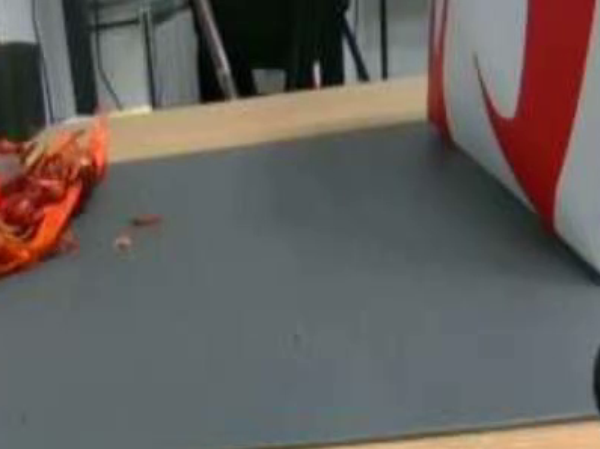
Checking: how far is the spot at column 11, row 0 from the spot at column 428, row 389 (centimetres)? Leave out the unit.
103.7
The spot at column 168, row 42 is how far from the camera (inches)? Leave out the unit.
89.2
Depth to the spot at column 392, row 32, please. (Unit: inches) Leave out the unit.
108.7
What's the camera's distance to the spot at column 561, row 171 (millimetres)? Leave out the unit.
306
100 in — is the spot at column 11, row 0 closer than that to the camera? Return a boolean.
True
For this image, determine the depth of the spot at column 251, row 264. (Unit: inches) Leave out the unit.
13.3
